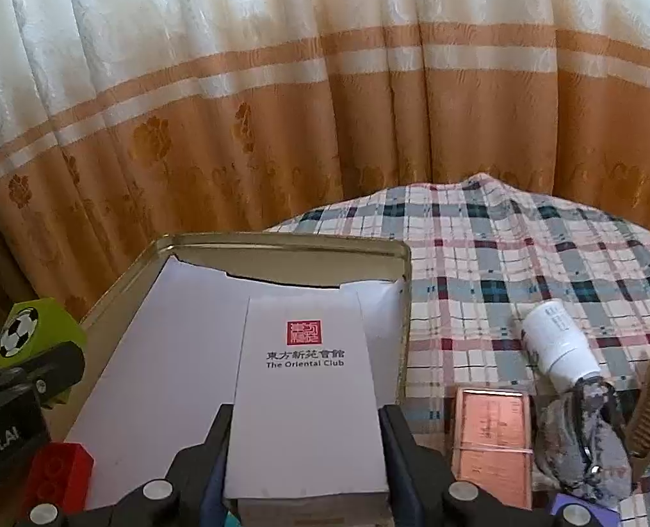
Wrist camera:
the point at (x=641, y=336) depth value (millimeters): 214
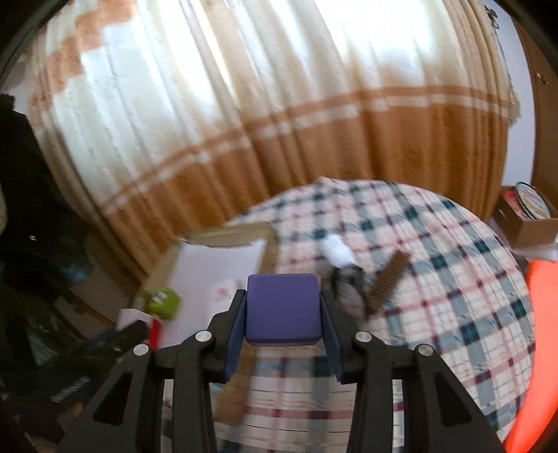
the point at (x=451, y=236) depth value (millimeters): 233
